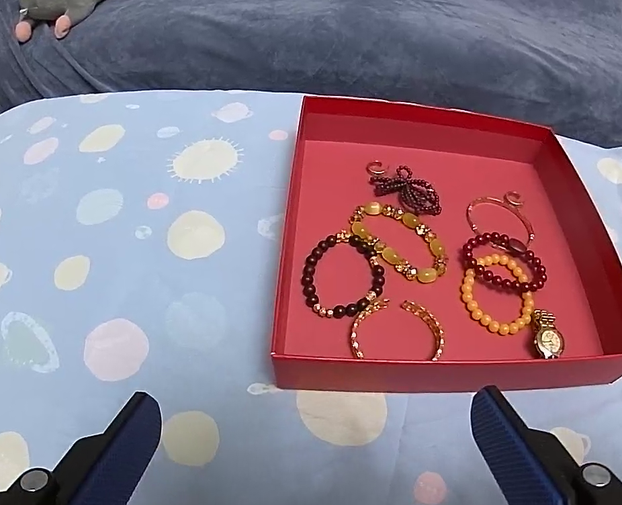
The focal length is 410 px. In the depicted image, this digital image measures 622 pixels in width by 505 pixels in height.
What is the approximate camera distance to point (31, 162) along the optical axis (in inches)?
14.75

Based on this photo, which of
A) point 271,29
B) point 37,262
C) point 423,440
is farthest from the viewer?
point 271,29

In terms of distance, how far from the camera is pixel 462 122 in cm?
35.1

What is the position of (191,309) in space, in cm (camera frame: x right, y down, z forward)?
(-8.0, 3.7, 26.7)

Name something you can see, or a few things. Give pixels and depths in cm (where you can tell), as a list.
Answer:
- cloth (57, 268): 28.6 cm
- maroon bracelet (504, 262)
- amber bracelet (400, 242)

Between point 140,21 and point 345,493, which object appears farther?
point 140,21

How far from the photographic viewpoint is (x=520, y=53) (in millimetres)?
725

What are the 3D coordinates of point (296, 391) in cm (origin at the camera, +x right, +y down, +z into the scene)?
(-0.9, 8.1, 23.2)

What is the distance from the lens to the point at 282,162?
36.3cm

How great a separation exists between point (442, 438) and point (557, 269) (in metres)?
0.174

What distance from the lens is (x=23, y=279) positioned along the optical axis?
278 millimetres

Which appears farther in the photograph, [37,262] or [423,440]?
[37,262]

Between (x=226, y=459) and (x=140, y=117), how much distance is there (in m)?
0.370

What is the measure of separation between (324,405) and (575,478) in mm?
177

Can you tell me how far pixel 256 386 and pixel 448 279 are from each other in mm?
153

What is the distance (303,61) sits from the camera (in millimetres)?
772

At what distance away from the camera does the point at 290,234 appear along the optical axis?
0.888 feet

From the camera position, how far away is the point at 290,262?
0.900 feet
